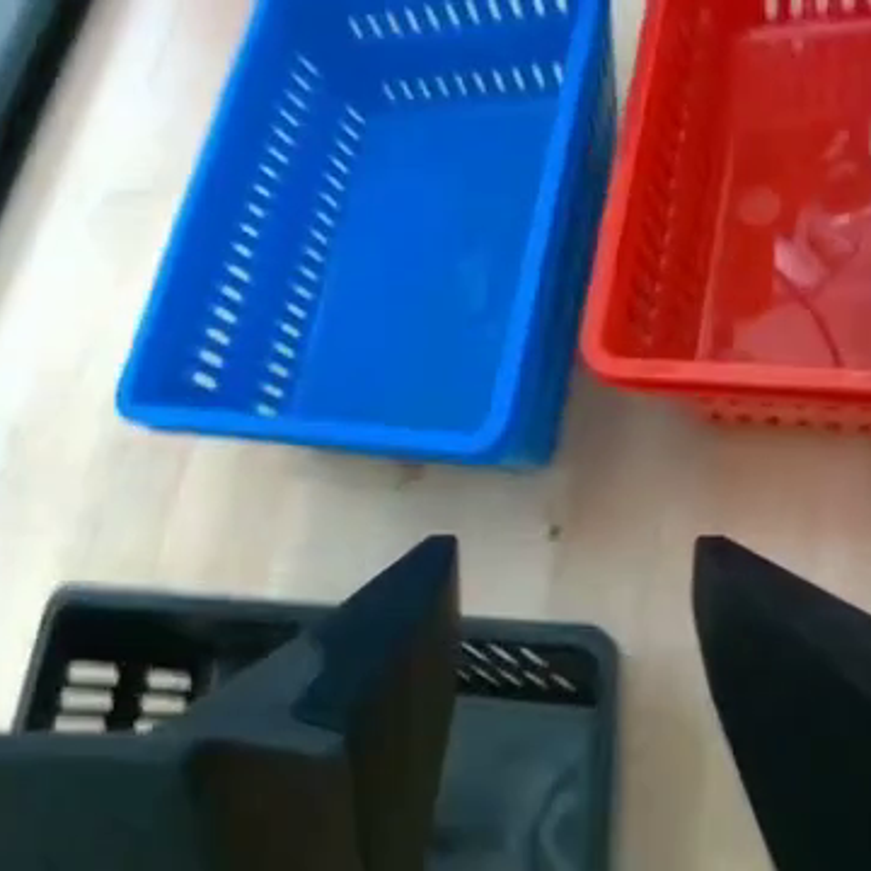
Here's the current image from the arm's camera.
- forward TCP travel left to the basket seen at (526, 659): 1.9 inches.
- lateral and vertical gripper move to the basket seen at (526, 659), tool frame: Left by 0.2 inches and down by 1.9 inches.
